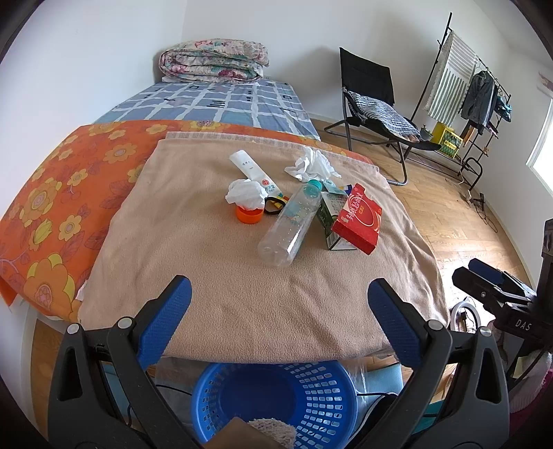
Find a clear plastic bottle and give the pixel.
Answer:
(288, 224)

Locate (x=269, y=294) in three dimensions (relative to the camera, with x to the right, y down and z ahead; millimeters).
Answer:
(-11, 105, 282)

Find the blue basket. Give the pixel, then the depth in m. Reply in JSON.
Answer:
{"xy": [311, 397], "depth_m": 0.340}

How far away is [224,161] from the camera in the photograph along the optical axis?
1.498 ft

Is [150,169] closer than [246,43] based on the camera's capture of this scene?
Yes

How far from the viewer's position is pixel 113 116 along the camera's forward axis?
2.111ft

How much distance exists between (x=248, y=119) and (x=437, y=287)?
0.82 metres

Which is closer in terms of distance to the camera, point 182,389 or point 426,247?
point 182,389

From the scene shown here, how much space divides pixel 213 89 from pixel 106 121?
65.2 centimetres

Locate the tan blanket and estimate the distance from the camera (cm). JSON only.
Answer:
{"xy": [242, 304], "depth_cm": 26.3}

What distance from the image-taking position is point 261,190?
1.029ft

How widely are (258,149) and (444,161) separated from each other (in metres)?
2.68

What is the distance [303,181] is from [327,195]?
9.2 centimetres

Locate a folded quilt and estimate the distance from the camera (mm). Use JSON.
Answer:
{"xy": [214, 60], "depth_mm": 1067}

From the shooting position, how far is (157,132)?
535mm

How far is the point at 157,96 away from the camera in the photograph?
85.4 centimetres

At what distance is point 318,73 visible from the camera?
5.084ft

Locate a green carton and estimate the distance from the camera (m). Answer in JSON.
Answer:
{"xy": [328, 213], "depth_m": 0.367}

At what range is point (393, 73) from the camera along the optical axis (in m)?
1.46

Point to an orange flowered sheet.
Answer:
[62,180]

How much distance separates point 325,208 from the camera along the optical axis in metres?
0.38

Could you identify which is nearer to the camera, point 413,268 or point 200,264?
point 200,264

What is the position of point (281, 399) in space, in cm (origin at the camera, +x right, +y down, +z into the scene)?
(0.9, 41.8, 35.7)
